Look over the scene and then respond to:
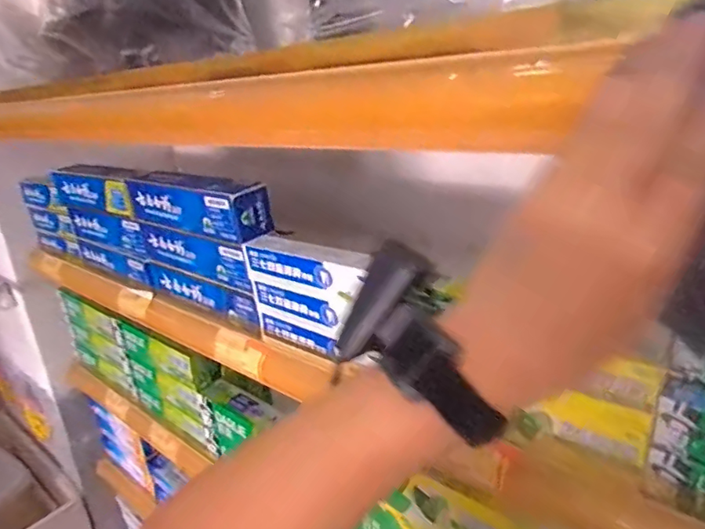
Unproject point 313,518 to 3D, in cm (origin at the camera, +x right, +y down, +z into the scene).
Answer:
(-2.0, 12.7, 26.7)

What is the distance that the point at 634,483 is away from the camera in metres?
0.344

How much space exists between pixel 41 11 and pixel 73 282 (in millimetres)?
443

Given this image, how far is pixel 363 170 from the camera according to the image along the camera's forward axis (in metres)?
0.878

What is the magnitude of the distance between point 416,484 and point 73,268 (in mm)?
679

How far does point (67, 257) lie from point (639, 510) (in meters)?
0.850

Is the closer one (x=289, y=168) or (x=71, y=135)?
(x=71, y=135)

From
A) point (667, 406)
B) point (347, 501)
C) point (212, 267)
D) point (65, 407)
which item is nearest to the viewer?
point (347, 501)

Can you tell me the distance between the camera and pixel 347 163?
0.864 meters

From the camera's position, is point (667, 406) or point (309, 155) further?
point (309, 155)

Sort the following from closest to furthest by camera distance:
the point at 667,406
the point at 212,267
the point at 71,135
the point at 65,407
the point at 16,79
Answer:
the point at 667,406 < the point at 212,267 < the point at 71,135 < the point at 16,79 < the point at 65,407

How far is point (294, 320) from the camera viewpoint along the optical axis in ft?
1.725

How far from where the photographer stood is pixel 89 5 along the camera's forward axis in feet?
2.194

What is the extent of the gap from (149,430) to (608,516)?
718 mm

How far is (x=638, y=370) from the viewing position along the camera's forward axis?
327mm

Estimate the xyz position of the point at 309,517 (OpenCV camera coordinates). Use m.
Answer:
(-0.022, 0.126, 0.267)

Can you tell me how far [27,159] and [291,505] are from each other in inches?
31.55

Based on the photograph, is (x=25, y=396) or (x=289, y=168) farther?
(x=25, y=396)

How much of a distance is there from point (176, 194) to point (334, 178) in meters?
0.345

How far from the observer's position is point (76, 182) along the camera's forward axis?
727mm

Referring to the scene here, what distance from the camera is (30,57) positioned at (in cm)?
73.1

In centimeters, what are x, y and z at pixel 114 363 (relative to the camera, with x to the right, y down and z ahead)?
(-43.3, 17.9, 94.1)

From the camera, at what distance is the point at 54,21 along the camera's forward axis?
0.644m
